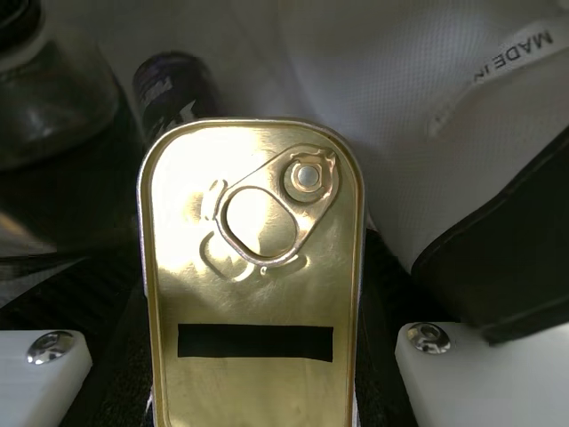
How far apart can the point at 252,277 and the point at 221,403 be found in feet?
0.11

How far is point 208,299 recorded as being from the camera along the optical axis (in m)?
0.09

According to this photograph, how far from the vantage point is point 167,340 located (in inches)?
3.37

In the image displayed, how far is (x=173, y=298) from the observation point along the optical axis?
8.4cm

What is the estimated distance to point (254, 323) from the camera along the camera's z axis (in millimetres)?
85

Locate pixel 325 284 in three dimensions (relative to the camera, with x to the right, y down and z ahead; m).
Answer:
(0.010, 0.017, 0.085)

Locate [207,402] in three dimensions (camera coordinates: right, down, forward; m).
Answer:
(-0.019, 0.048, 0.087)

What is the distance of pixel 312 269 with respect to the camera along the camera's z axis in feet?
0.28

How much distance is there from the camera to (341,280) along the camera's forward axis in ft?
0.28

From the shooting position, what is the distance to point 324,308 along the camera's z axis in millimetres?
85

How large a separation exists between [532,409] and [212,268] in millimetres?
66

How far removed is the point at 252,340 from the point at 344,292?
25 millimetres

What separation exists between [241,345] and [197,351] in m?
0.01

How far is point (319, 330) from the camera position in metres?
0.09

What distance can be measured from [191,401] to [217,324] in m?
0.02

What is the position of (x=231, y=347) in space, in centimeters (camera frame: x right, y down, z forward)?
(-1.3, 3.3, 8.6)

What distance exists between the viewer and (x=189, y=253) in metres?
0.08
